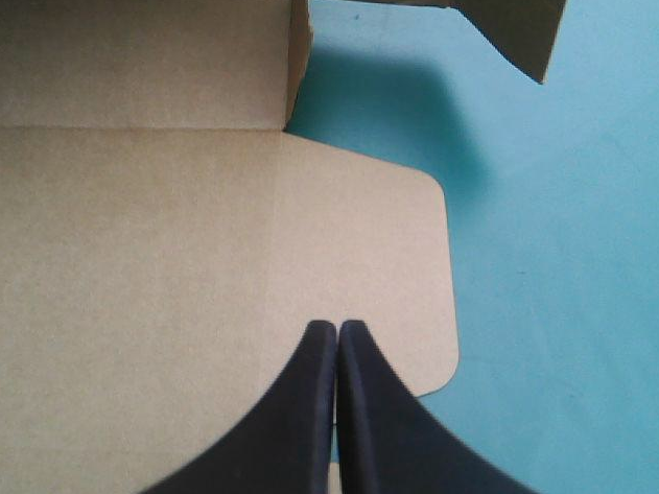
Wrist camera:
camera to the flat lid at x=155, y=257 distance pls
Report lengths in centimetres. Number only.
28.3
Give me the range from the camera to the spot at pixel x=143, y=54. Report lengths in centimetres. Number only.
33.7
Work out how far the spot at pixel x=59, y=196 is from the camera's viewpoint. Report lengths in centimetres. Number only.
29.7
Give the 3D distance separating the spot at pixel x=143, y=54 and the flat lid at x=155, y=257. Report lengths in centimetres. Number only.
14.5
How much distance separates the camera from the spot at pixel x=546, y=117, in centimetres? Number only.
32.3
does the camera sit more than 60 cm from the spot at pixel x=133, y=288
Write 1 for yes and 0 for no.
0
